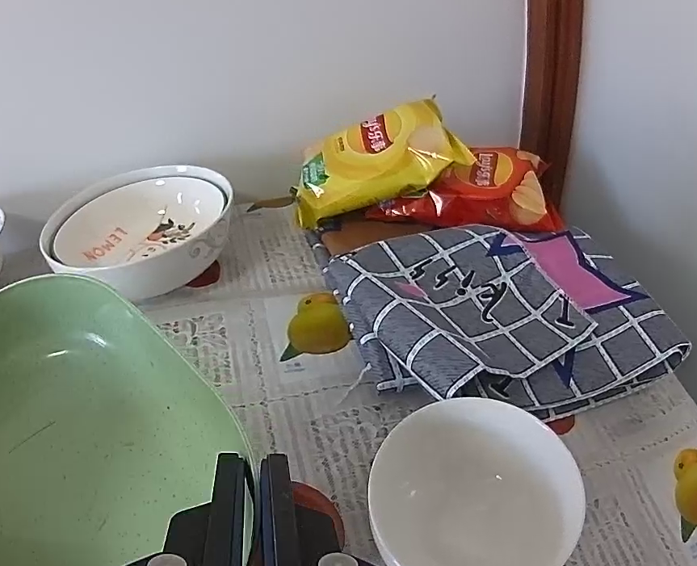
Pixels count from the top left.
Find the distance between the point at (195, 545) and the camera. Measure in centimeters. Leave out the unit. 7.4
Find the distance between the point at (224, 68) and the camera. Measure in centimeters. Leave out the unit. 50.9
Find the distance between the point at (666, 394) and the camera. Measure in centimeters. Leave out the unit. 35.7
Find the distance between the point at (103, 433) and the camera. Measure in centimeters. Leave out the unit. 13.8
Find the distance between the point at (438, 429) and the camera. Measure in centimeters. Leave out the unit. 28.1
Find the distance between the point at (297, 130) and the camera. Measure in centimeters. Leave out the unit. 57.8
